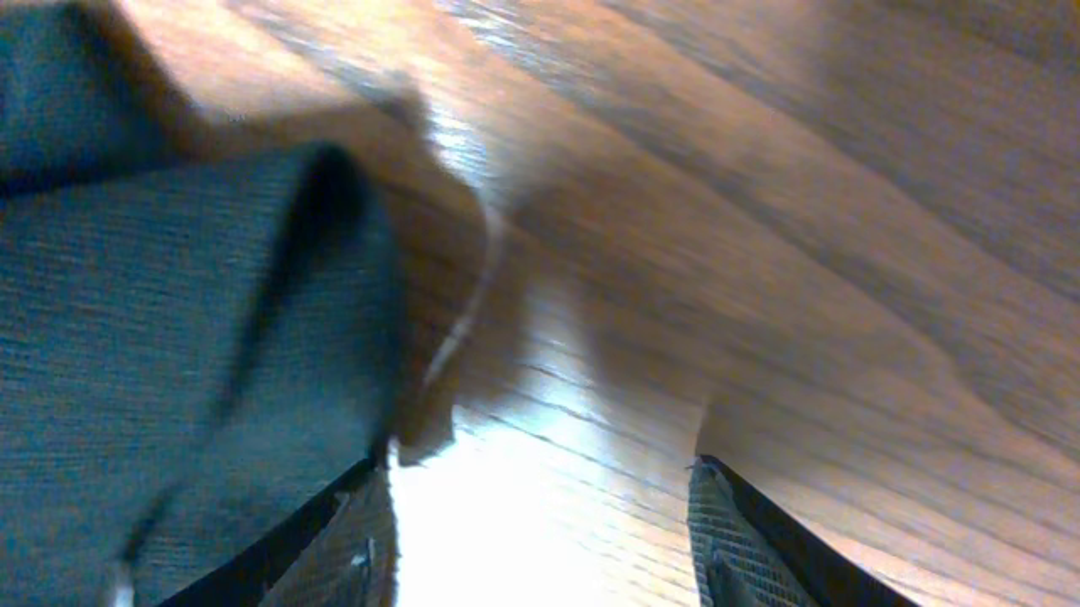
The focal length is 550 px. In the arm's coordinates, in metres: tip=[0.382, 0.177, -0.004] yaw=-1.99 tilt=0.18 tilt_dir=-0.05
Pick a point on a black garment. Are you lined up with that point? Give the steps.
Black garment: at (199, 294)
Going straight down, the gripper lands at: (536, 478)
Offset right in the picture ≈ -0.049 m
Offset up in the picture ≈ 0.037 m
Picture right, in the arm's axes = (cos(yaw), sin(yaw)) = (cos(-1.99), sin(-1.99)) = (-0.407, -0.913)
Picture up, in the arm's axes = (-sin(yaw), cos(yaw)) = (0.913, -0.407)
Move = offset right × picture right + offset up × picture up = -0.049 × (-0.407, -0.913) + 0.037 × (0.913, -0.407) = (0.054, 0.030) m
New position = tip + move = (0.382, 0.177) + (0.054, 0.030) = (0.436, 0.207) m
Distance to move = √(0.054² + 0.030²) = 0.062 m
Lined up (within 0.02 m)? 0.062 ≥ 0.02, so no
